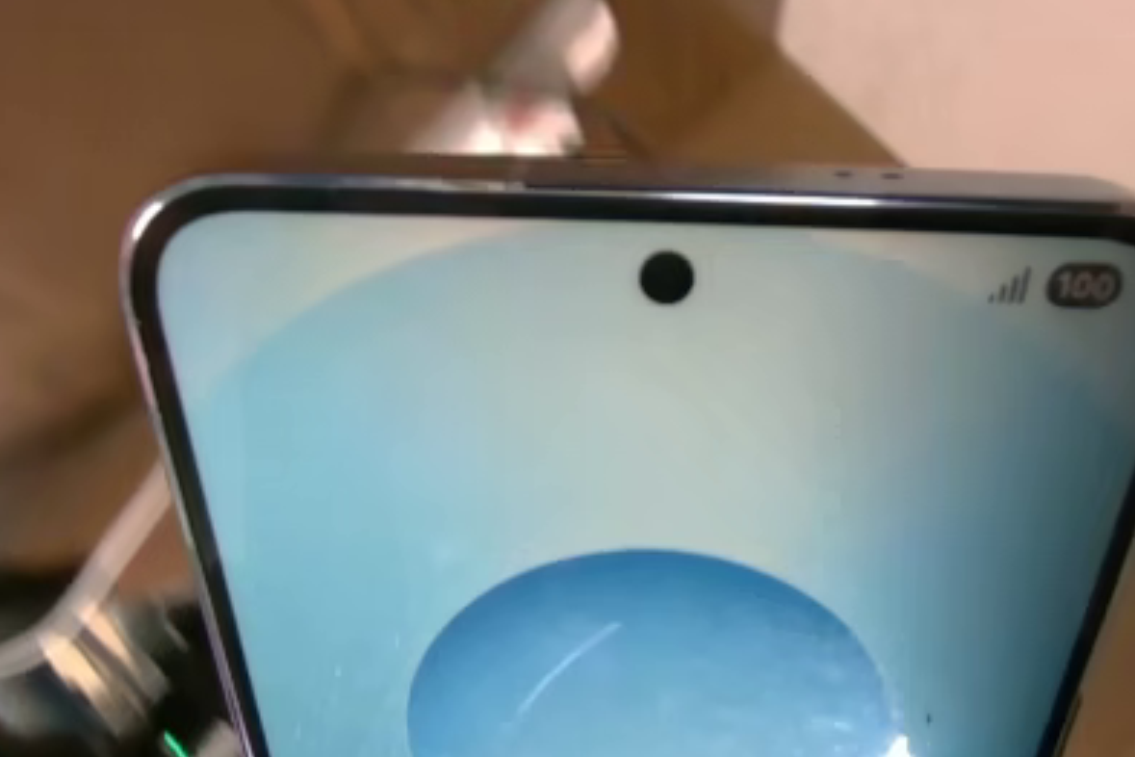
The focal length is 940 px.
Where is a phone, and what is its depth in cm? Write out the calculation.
Position in the image: (662, 449)
Edges: (203, 592), (1110, 592)
Span in pixels = 1110 - 203 = 907 px
Physical span: about 7.1 cm
Distance = focal length * physical span / span in pixels = 940 * 7.1 / 907 = 7.4 cm
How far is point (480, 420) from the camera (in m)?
0.066
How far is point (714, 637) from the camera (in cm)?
7.5
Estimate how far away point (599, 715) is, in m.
0.079
